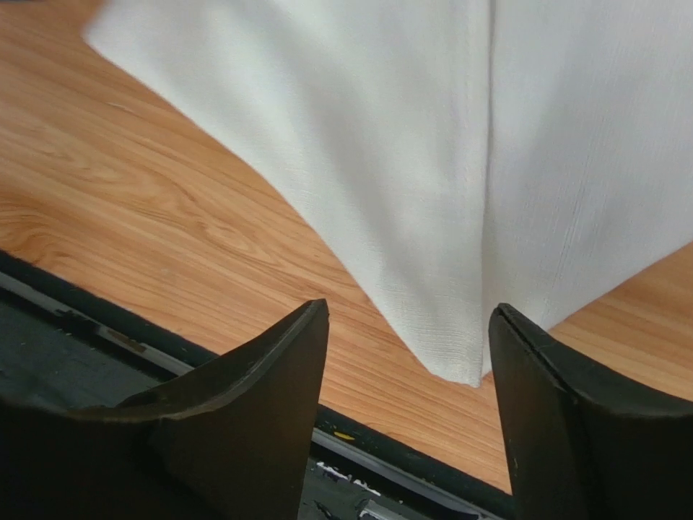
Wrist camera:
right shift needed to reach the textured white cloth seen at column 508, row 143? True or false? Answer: true
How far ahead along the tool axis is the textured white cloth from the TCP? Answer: approx. 0.063 m
